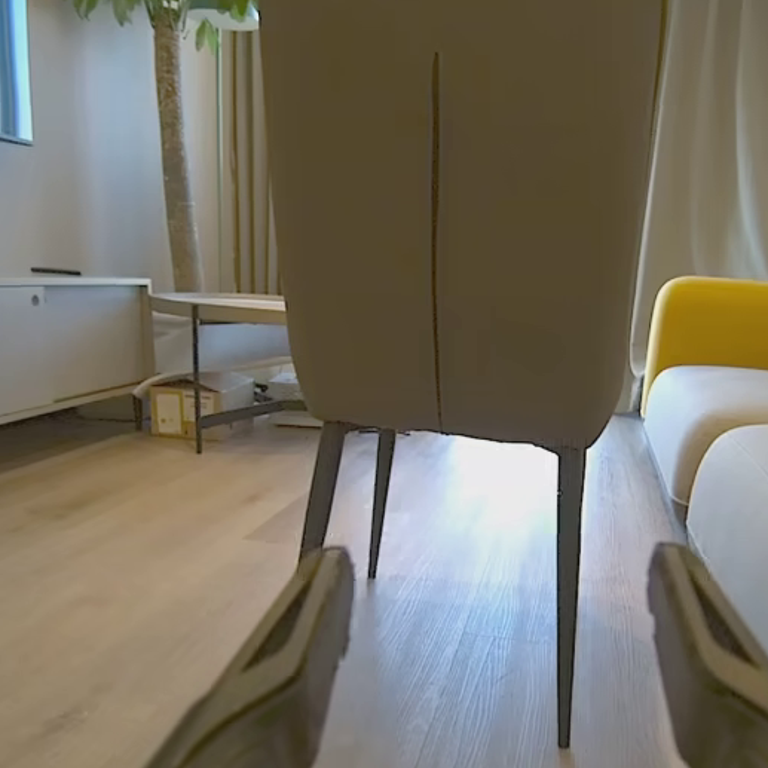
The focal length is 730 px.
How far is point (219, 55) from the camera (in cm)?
295.2
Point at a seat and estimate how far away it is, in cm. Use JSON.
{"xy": [467, 28], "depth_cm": 67.7}
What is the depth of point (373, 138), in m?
0.724
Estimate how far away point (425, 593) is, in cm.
139.0
